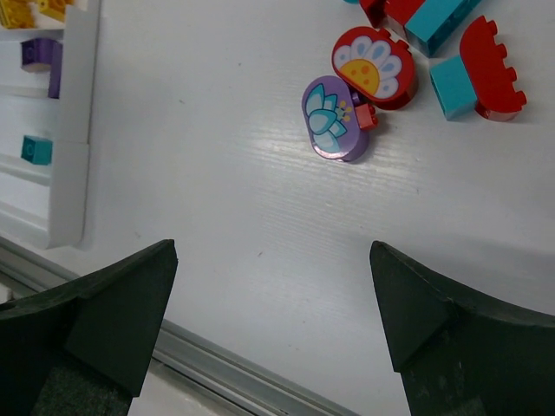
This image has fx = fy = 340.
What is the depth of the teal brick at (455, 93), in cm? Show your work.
Actual size ≈ 3.6 cm
Edge pixels: (443, 62), (464, 113)
Size in pixels = √((464 − 443)² + (113 − 62)²) = 55 px
Distance = focal length × actual size / size in pixels = 340 × 3.6 / 55 = 22.3 cm
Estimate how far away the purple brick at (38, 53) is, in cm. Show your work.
Actual size ≈ 3.9 cm
Edge pixels: (38, 38), (40, 71)
Size in pixels = √((40 − 38)² + (71 − 38)²) = 33 px
Distance = focal length × actual size / size in pixels = 340 × 3.9 / 33 = 40.2 cm
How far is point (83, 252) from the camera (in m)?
0.441
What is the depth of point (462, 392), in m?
0.073
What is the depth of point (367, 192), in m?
0.273
